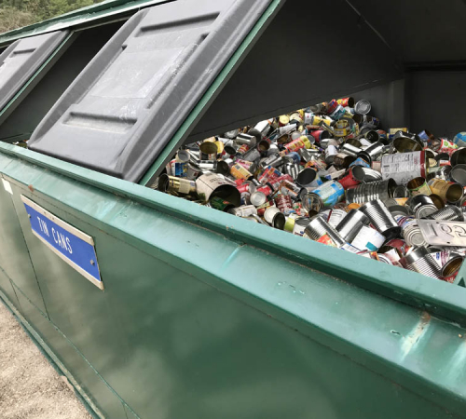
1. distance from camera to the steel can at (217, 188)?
2.277 m
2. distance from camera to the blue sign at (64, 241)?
1.730 m
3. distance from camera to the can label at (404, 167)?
2.373 m
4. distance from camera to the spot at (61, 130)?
1.851 m
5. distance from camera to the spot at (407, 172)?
2.362 m
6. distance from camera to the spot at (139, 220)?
1.480 m
